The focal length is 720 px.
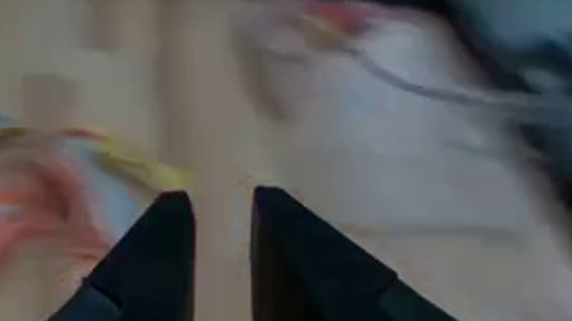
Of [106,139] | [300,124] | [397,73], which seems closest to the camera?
[106,139]

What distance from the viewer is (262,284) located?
0.09 meters

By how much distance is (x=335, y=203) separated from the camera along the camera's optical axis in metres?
0.42

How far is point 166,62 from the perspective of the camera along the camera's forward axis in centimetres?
45.9

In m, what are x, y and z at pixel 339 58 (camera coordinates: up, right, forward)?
(0.074, 0.036, 0.525)

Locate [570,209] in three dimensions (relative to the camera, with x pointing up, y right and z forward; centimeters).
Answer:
(-2.8, 16.6, 47.7)

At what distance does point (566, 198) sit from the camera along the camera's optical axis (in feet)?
1.58

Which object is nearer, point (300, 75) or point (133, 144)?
point (133, 144)

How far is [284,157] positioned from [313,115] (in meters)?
0.05

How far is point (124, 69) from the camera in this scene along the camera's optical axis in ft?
1.44

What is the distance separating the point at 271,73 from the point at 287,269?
411 mm

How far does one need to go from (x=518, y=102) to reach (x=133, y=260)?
19.10 inches

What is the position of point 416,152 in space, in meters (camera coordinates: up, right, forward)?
(0.006, 0.078, 0.472)

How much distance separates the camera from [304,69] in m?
0.50

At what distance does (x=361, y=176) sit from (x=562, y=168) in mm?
135

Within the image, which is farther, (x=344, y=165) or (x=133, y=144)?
(x=344, y=165)

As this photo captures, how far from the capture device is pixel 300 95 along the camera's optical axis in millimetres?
478

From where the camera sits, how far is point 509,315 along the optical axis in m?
0.40

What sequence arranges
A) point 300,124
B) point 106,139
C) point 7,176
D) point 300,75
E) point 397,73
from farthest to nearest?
point 397,73, point 300,75, point 300,124, point 106,139, point 7,176

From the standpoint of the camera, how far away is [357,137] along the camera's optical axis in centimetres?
46.5

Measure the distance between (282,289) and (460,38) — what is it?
0.53 meters

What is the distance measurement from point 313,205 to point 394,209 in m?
0.05

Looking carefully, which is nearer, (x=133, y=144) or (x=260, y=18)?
(x=133, y=144)
